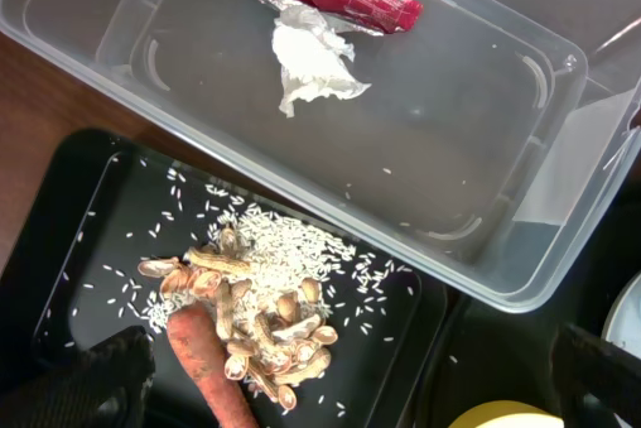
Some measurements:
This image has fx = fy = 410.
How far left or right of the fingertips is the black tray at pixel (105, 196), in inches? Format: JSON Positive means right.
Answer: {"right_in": -7.3}
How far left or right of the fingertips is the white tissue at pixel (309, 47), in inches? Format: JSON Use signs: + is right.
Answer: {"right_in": -1.1}
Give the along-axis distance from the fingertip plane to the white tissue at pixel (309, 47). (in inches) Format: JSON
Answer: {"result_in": 8.1}
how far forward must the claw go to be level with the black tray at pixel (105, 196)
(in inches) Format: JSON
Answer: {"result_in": 8.0}
